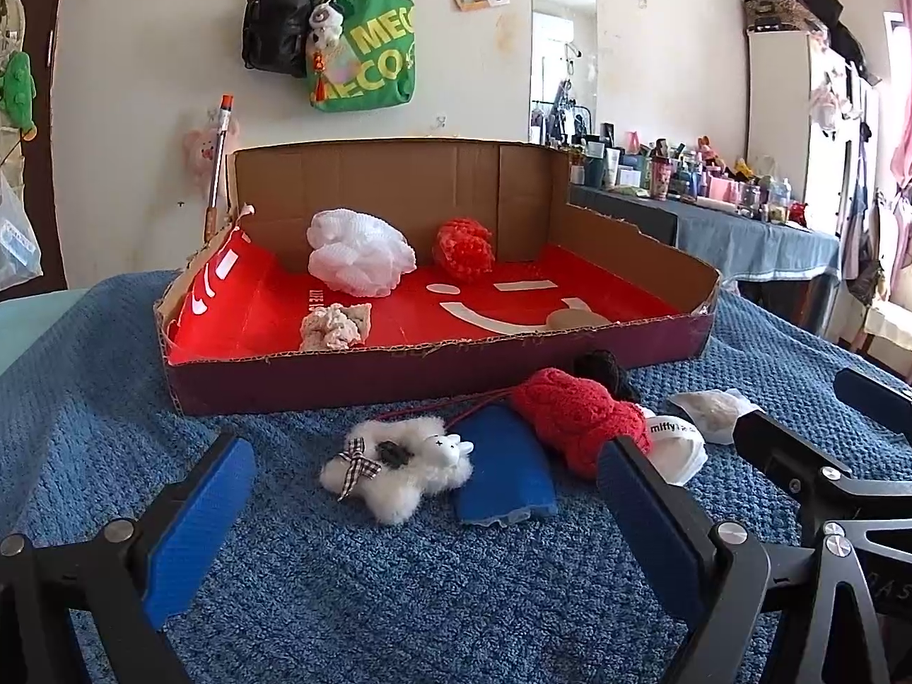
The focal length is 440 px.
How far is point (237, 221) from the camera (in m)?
0.385
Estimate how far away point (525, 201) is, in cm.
47.5
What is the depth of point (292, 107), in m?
1.230
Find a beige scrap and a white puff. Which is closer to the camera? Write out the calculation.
Beige scrap: at (336, 325), depth ~ 25.7 cm
White puff: at (360, 251), depth ~ 36.2 cm
Depths: 25.7 < 36.2
Closer: beige scrap
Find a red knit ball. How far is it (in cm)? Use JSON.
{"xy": [464, 247], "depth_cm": 41.0}
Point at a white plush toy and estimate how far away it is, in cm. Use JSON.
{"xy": [399, 470], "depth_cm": 17.0}
